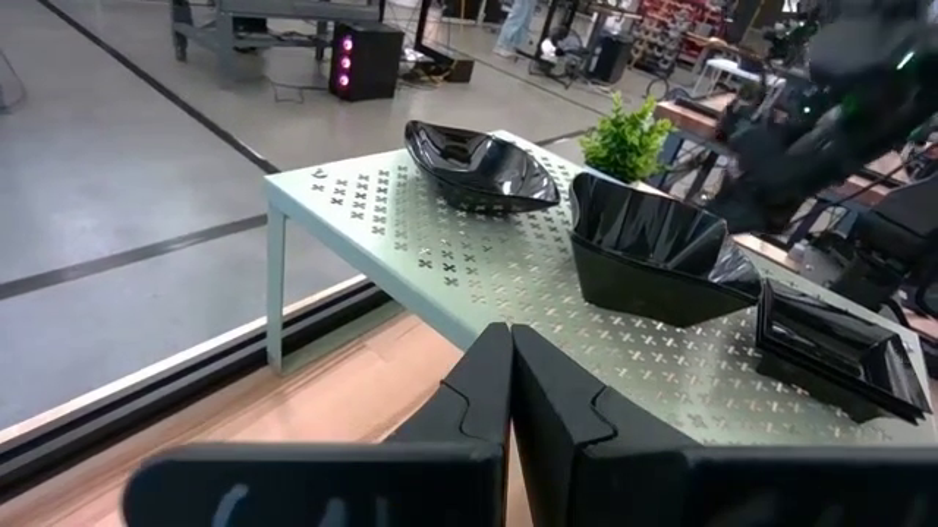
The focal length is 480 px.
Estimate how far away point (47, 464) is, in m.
0.25
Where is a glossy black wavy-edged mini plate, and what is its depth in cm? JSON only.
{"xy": [831, 353], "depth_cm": 20.7}
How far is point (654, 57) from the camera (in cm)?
449.1
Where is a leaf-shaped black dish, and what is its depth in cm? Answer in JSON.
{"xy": [490, 177], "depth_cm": 29.2}
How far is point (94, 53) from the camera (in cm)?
313.7
